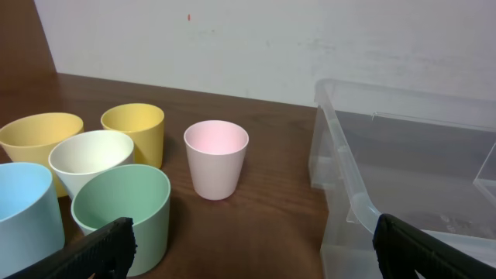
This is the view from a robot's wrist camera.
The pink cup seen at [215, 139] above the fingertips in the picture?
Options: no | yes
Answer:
yes
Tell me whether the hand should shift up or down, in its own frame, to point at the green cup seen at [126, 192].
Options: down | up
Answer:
down
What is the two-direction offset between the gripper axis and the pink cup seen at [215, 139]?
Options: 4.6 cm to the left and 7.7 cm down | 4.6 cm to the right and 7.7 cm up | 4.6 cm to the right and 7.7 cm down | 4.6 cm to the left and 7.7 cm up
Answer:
4.6 cm to the left and 7.7 cm down
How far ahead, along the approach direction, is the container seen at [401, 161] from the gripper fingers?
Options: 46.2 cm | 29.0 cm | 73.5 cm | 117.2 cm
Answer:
29.0 cm
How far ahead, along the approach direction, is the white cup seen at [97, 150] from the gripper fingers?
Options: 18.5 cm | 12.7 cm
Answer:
18.5 cm
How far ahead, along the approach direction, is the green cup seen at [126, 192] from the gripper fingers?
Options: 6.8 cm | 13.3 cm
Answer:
13.3 cm
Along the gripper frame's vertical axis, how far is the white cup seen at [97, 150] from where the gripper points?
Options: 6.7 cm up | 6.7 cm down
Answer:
6.7 cm down
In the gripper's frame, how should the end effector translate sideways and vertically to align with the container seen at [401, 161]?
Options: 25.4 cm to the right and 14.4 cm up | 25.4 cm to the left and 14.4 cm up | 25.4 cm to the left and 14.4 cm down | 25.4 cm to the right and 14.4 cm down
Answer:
25.4 cm to the right and 14.4 cm down
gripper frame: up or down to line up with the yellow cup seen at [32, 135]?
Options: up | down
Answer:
down
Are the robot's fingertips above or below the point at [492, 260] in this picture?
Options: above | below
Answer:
above
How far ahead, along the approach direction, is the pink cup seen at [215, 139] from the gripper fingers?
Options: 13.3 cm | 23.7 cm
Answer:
23.7 cm
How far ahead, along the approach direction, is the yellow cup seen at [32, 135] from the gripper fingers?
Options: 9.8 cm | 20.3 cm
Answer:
20.3 cm
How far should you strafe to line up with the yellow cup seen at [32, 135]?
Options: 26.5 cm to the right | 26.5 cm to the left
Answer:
26.5 cm to the left
